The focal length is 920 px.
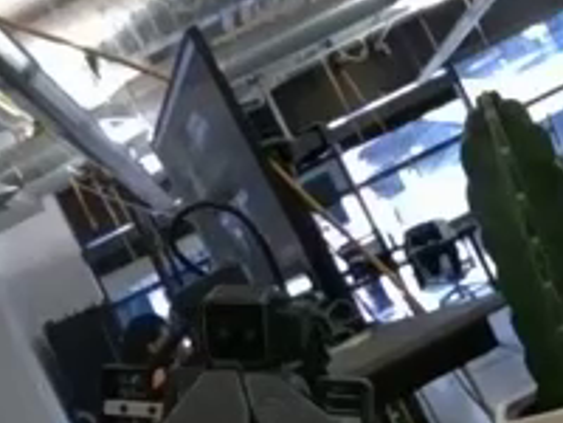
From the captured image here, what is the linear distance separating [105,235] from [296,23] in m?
1.706

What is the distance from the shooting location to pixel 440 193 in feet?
18.641

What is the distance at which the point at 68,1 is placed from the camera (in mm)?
4304

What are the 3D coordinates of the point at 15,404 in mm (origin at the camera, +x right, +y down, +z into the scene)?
(-1561, 1130, 5136)

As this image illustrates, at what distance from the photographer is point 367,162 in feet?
18.768

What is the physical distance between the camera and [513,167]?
66.0 cm

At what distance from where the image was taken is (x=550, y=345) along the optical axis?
0.667 metres

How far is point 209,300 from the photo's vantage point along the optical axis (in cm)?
62.7

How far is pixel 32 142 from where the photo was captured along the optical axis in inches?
204.44

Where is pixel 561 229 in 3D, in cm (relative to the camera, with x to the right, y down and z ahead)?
(19.2, 1.4, 66.5)

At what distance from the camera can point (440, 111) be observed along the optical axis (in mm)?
5853

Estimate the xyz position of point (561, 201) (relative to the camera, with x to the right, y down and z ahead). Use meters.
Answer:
(0.192, -0.006, 0.668)

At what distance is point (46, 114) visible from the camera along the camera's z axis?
13.822ft
